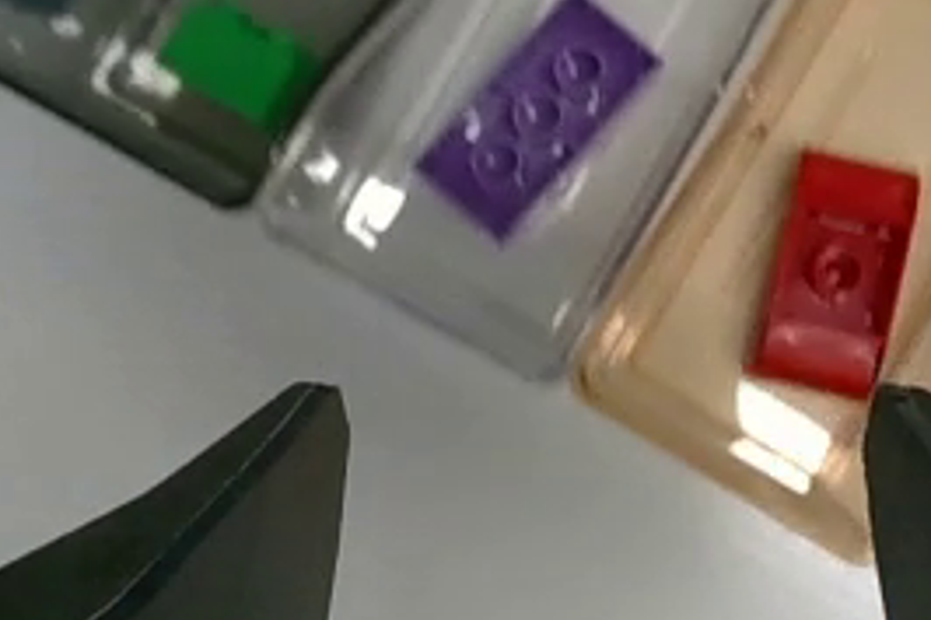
With x increasing to the right across the image, is the x-coordinate of the purple brick at 519,134 less than that of the short dark green lego at 232,57?
No
To set a cup at the far left of the pair in the image, next to which object should it go, the purple brick at 519,134 or the short dark green lego at 232,57?
The short dark green lego
